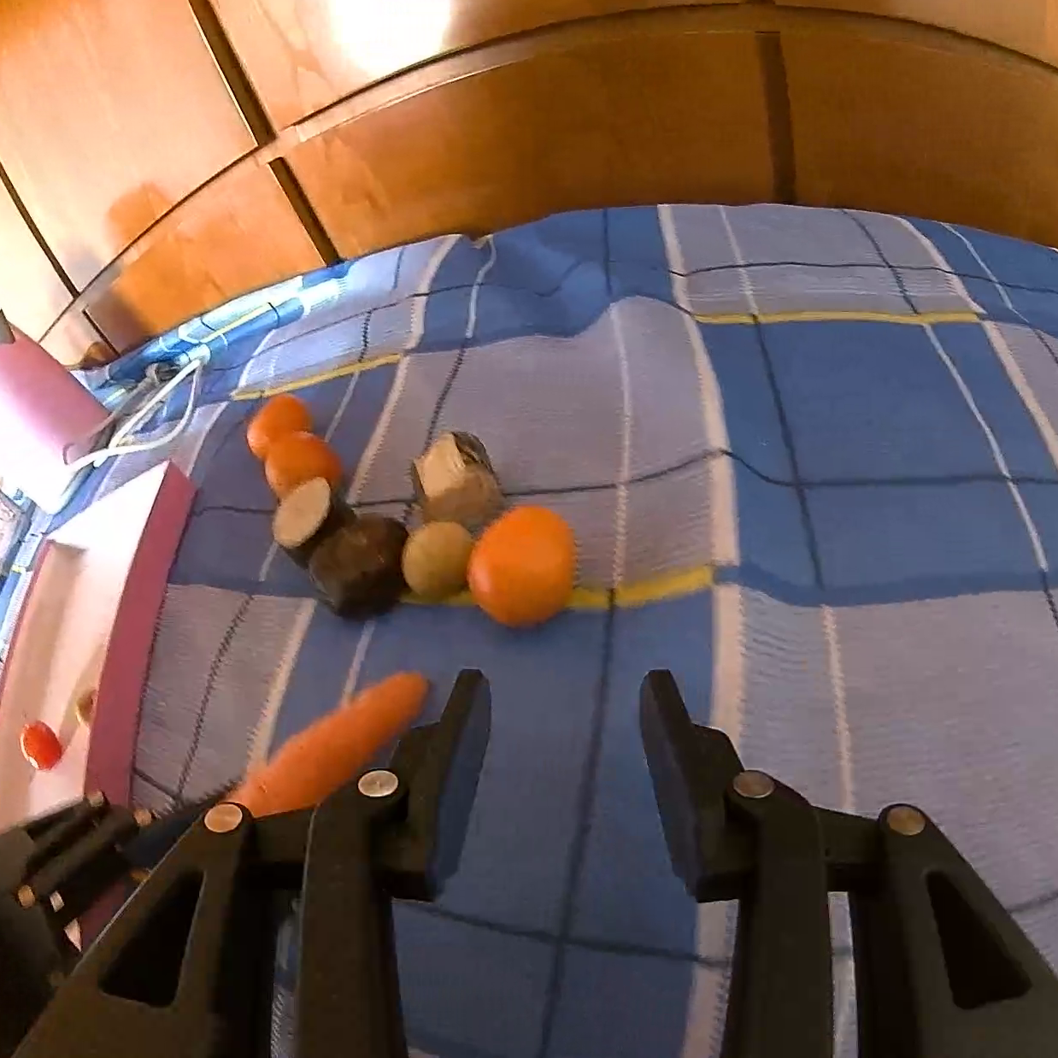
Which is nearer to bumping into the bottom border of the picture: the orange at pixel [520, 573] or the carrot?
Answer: the carrot
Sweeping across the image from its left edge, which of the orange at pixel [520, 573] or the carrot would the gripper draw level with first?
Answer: the carrot
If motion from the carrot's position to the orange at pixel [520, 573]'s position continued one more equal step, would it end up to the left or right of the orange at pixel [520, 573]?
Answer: right
